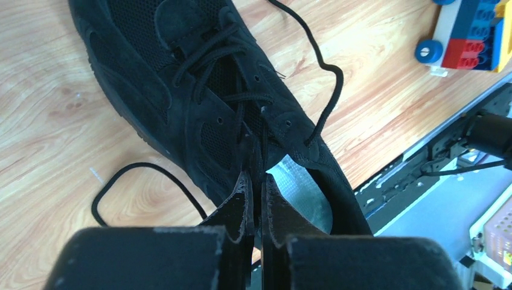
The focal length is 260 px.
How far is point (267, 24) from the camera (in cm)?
22.7
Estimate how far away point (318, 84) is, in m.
0.28
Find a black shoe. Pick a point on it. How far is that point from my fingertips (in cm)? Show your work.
Where the fingertips would meet: at (258, 178), depth: about 14.9 cm
Black shoe: at (189, 80), depth: about 14.5 cm
Forward = object depth - fingertip depth = 14.5 - 14.9 = -0.4 cm
Right of the fingertips: about -3.8 cm
Down from the fingertips: about -5.5 cm
Total distance = sqrt(forward^2 + right^2 + down^2) = sqrt((-0.4)^2 + (-3.8)^2 + (-5.5)^2) = 6.7 cm
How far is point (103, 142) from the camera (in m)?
0.21
